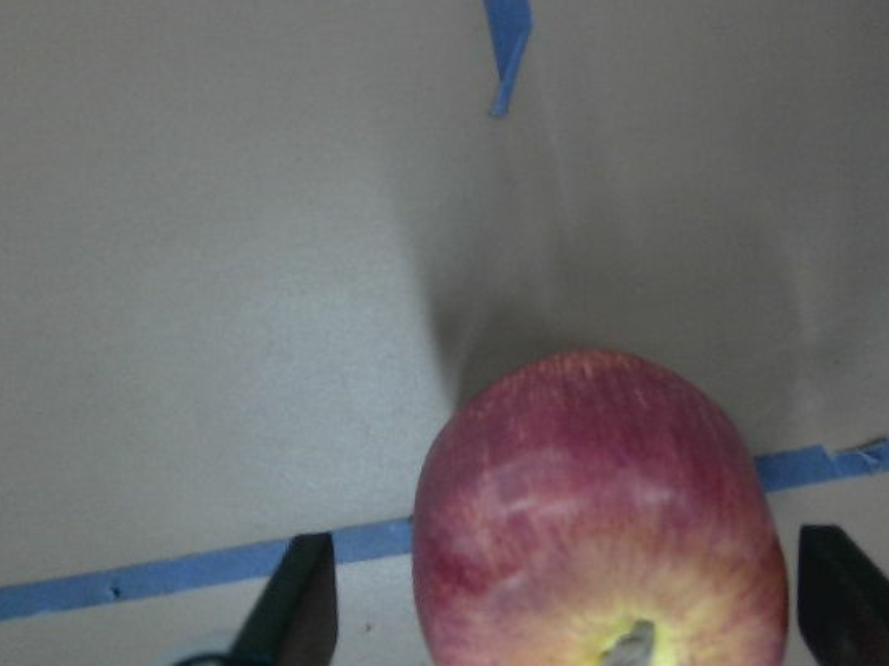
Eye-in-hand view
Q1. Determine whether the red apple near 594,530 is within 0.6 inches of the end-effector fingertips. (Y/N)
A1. N

